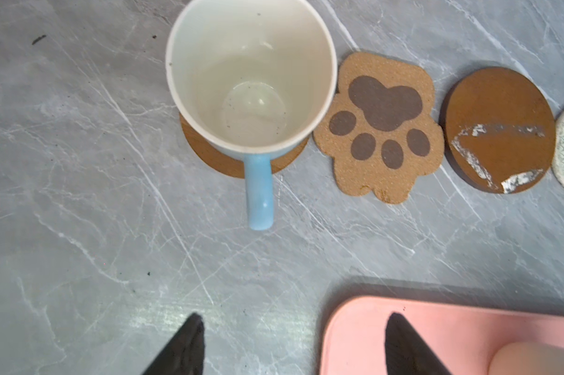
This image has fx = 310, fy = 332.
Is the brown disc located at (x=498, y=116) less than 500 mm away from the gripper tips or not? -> yep
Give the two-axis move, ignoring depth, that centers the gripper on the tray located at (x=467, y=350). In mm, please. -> right by 144 / down by 166
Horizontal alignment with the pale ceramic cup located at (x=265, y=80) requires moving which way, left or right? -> left
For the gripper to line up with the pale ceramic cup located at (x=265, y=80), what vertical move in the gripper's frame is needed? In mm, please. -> up by 27
